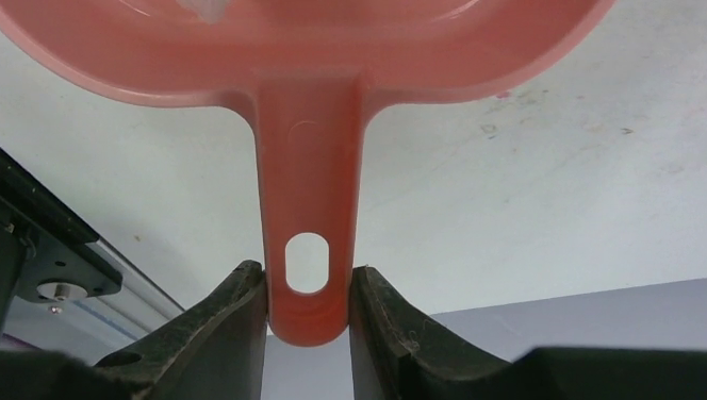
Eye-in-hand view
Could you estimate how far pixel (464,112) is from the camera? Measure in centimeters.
20.7 cm
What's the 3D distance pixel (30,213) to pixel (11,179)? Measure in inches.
0.8 in
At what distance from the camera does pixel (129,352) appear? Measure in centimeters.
6.9 cm
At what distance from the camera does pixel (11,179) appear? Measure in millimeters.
203 mm
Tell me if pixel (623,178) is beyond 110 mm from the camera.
yes
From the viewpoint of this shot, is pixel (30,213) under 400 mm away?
yes
